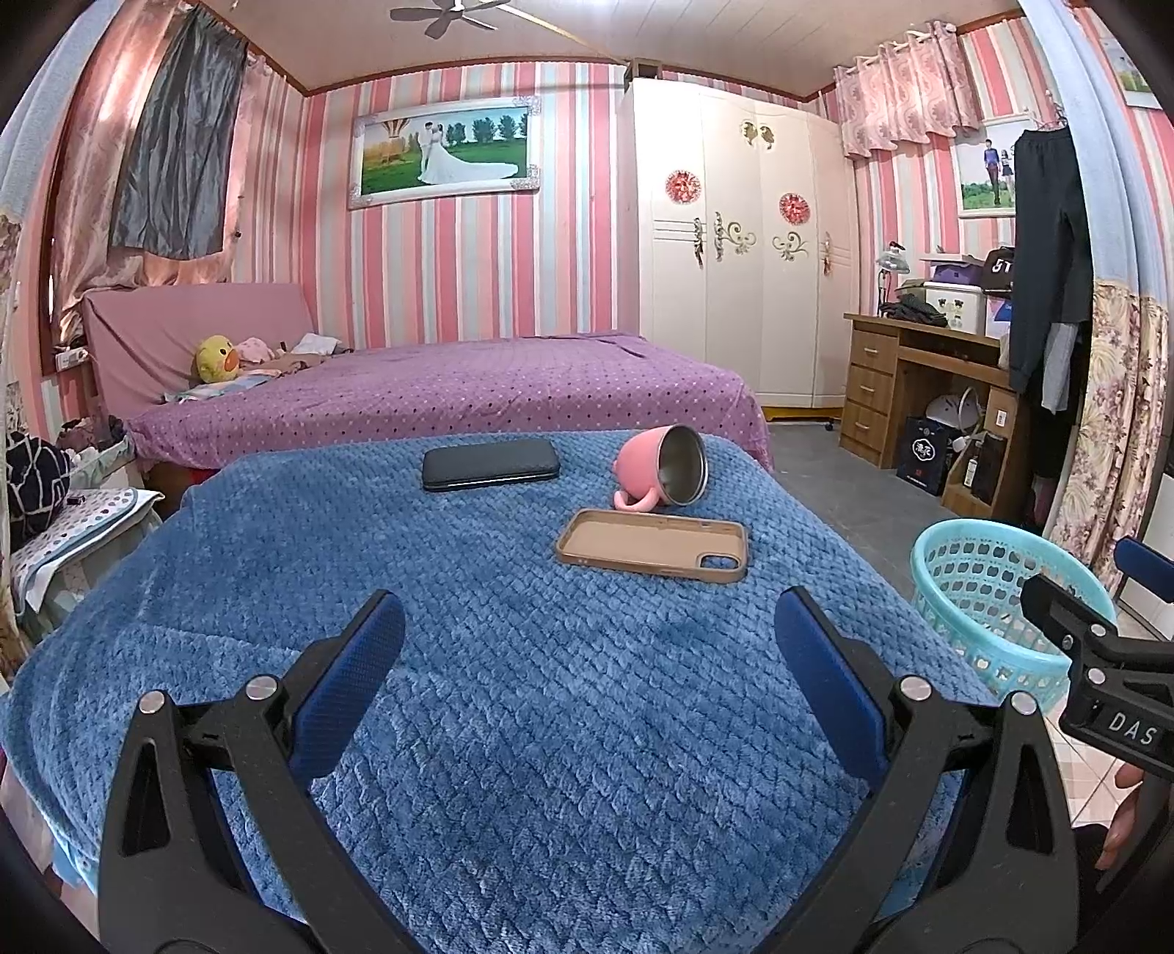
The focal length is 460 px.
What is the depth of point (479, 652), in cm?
25.0
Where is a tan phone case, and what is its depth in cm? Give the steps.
Location: (654, 544)
Endpoints: (561, 535), (747, 554)
Span in pixels = √((747 − 561)² + (554 − 535)²) = 187 px
Actual span ≈ 15.4 cm
Depth = focal length × actual span / span in pixels = 460 × 15.4 / 187 = 37.9 cm
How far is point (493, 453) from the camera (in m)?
0.523
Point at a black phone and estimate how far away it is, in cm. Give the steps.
Location: (532, 459)
Endpoints: (421, 471), (557, 456)
Span in pixels = √((557 − 421)² + (471 − 456)²) = 137 px
Actual span ≈ 15.5 cm
Depth = focal length × actual span / span in pixels = 460 × 15.5 / 137 = 52.0 cm
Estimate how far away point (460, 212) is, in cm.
261.3
